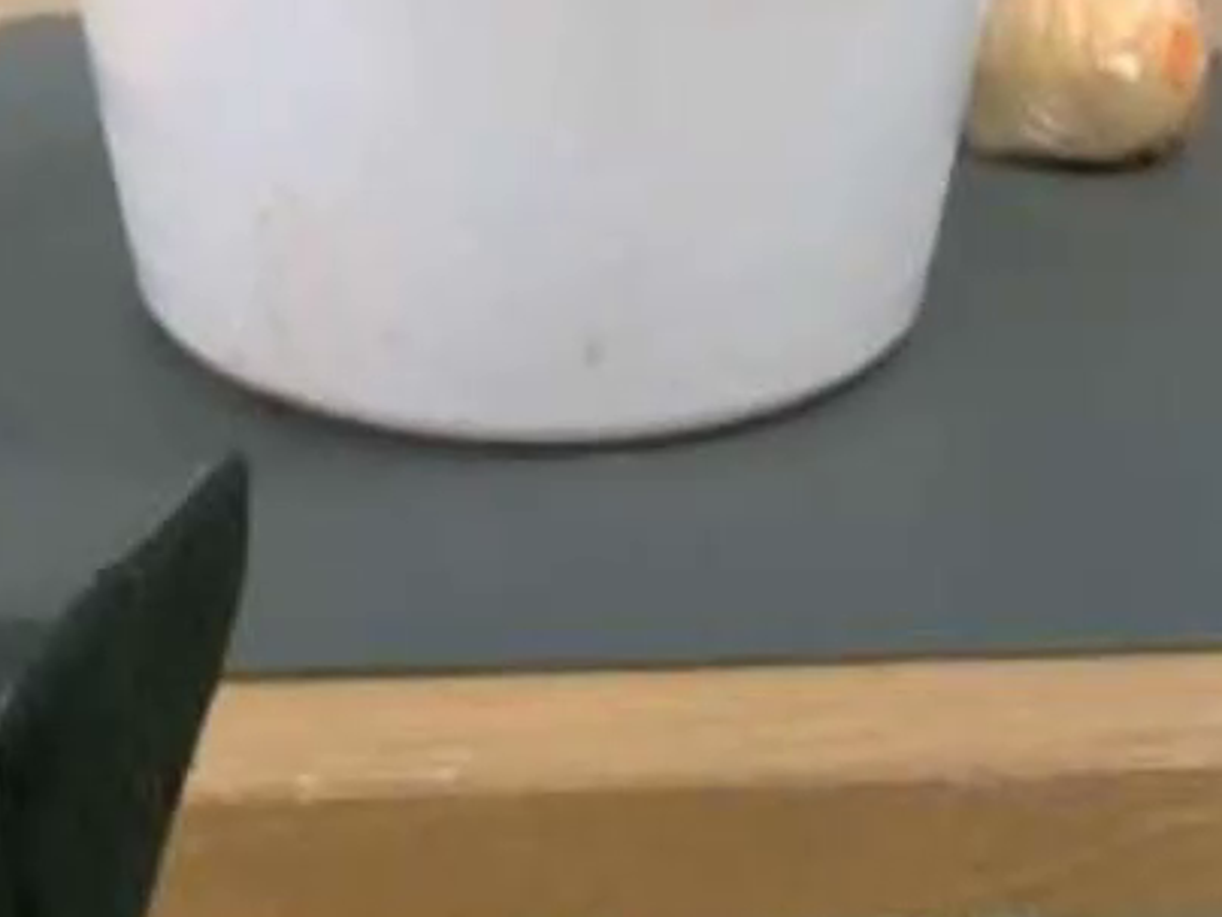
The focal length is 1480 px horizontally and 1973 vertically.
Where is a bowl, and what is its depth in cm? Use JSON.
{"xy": [530, 55], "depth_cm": 25.7}
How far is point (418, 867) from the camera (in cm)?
23.5
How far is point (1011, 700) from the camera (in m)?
0.252
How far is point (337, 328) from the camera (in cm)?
28.6
